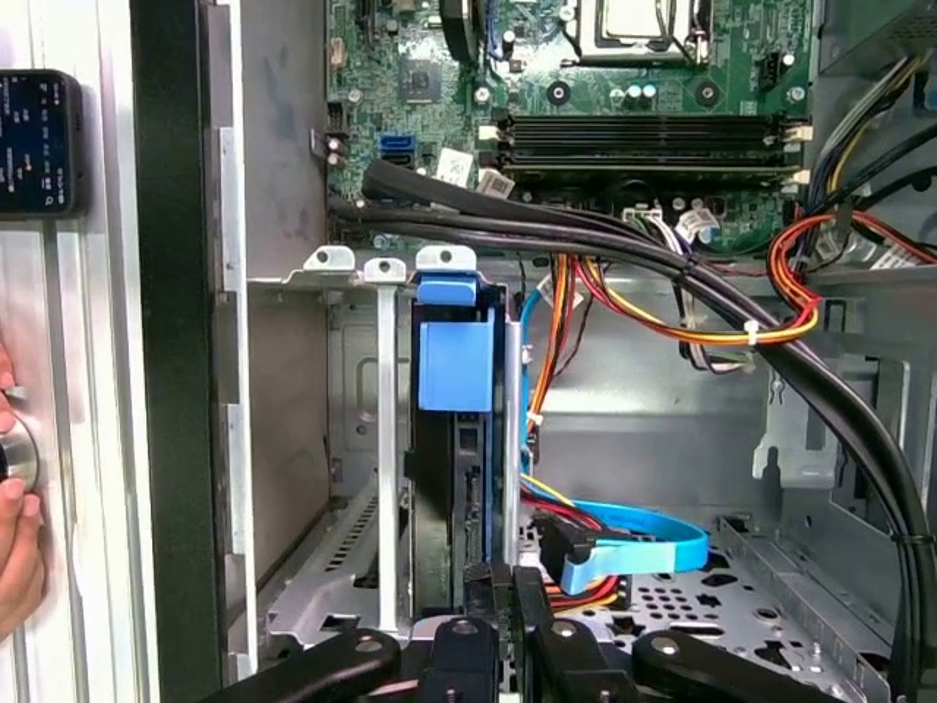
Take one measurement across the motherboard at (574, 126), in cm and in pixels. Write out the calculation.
True size ≈ 23.3 cm
Opposite edges: (328, 126), (805, 126)
Size in pixels = 805 - 328 = 477 px
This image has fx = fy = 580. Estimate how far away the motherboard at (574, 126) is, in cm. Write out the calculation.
Distance = focal length * true size / size in pixels = 580 * 23.3 / 477 = 28.3 cm
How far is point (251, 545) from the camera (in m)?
0.169
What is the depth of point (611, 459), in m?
0.326
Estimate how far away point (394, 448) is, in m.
0.176
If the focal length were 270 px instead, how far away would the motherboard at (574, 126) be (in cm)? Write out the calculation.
Distance = focal length * true size / size in pixels = 270 * 23.3 / 477 = 13.2 cm
